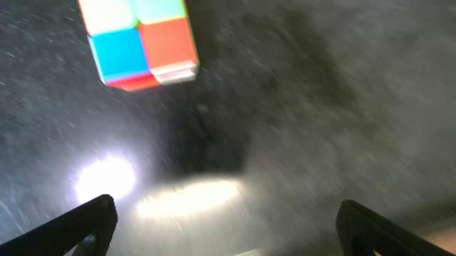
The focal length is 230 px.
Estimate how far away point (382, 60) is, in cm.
19.4
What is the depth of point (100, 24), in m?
0.12
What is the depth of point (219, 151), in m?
0.18
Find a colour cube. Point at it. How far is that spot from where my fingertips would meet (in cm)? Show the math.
Where the fingertips would meet: at (227, 201), depth: about 9.9 cm
Colour cube: at (141, 43), depth: about 12.0 cm
Ahead = object depth - fingertip depth = 12.0 - 9.9 = 2.1 cm
Right of the fingertips: about -4.4 cm
Down from the fingertips: about -7.6 cm
Total distance = sqrt(ahead^2 + right^2 + down^2) = sqrt(2.1^2 + (-4.4)^2 + (-7.6)^2) = 9.0 cm
